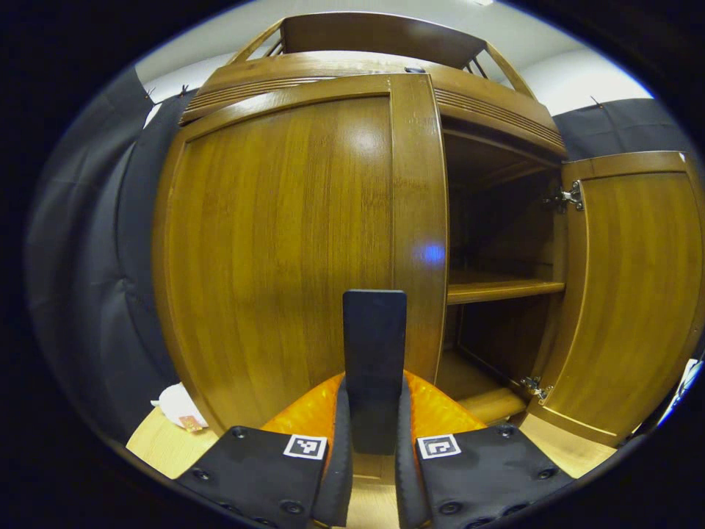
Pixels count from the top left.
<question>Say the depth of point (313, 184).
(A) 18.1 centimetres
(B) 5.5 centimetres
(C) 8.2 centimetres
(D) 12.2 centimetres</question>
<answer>(A) 18.1 centimetres</answer>
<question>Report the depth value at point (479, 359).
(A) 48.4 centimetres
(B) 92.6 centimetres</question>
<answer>(A) 48.4 centimetres</answer>
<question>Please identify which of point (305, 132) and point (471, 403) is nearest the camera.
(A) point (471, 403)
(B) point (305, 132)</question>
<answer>(B) point (305, 132)</answer>
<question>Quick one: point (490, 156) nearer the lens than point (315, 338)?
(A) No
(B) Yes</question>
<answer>(A) No</answer>
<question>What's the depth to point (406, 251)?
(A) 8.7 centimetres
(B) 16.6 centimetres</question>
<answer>(B) 16.6 centimetres</answer>
